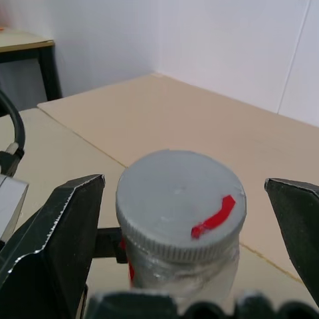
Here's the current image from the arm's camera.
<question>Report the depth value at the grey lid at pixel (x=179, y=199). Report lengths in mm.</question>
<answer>80</answer>
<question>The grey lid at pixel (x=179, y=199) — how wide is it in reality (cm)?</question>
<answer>4.0</answer>
